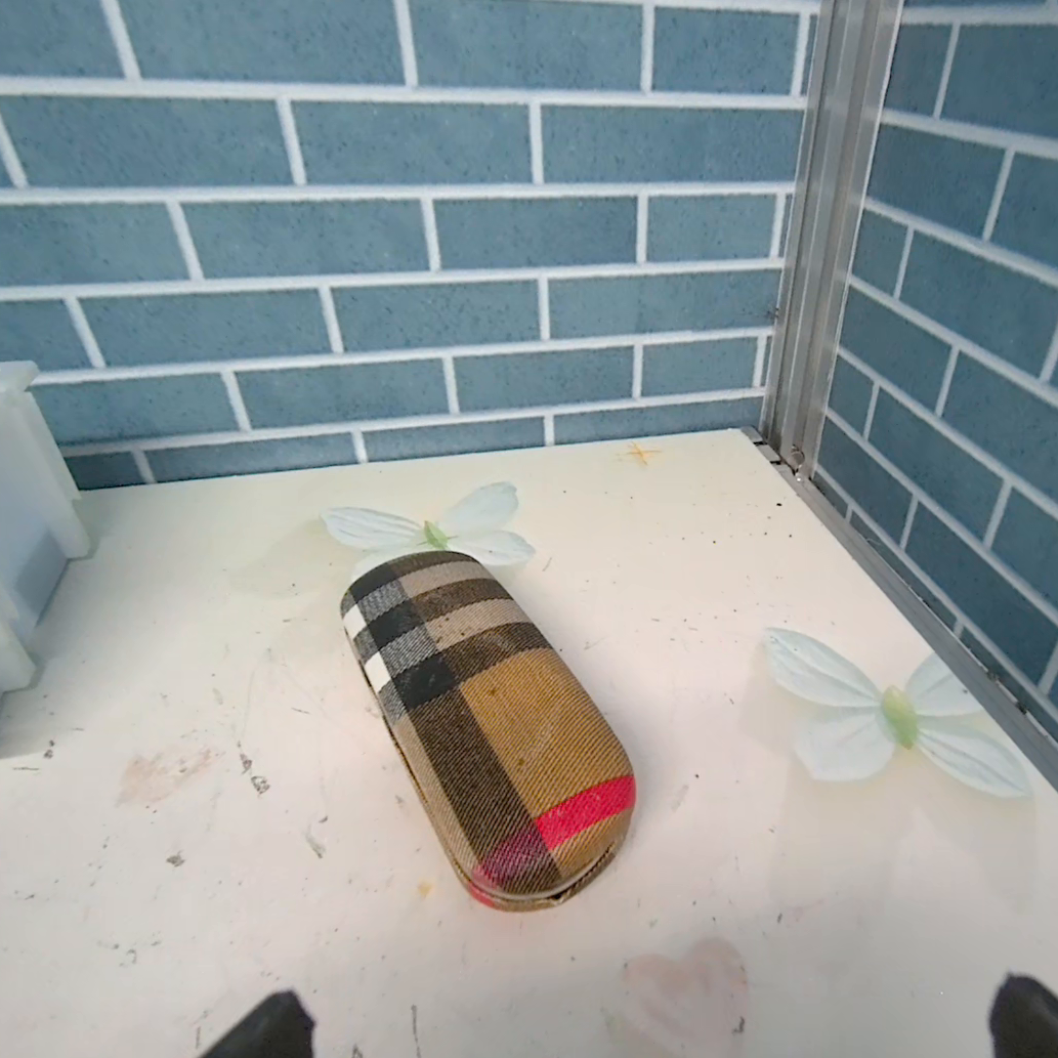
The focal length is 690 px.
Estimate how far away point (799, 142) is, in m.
0.407
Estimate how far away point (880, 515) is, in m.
0.469
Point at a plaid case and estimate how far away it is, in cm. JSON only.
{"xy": [485, 717], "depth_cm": 22.9}
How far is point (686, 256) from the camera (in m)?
0.429
